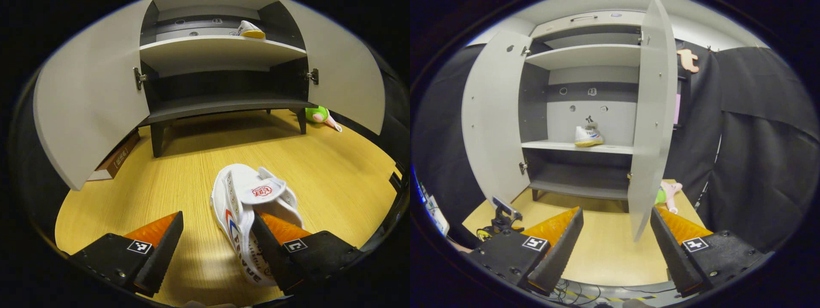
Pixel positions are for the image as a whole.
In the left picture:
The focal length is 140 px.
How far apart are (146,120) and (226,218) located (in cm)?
25.4

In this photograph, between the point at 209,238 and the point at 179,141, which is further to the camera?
the point at 179,141

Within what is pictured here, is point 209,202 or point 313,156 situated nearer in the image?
point 209,202

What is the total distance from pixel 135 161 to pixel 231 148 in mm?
257

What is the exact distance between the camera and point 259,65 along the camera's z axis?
39.1cm

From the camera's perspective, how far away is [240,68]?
16.73 inches

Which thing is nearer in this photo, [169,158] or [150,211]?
[150,211]

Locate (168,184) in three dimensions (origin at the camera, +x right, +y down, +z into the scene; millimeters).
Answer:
(-70, 65, 250)

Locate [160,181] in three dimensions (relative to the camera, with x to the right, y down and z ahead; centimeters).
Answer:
(-9.0, 6.2, 25.9)

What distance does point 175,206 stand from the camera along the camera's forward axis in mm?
204

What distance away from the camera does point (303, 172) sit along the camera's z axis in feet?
0.70

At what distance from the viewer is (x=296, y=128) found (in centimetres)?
37.5

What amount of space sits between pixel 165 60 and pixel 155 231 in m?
0.43

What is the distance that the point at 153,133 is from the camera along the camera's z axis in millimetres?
317

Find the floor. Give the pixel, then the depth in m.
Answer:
[196,191], 0.226 m

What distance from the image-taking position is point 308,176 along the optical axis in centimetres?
20.2

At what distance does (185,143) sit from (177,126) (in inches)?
6.56

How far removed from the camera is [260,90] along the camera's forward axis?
45.8cm
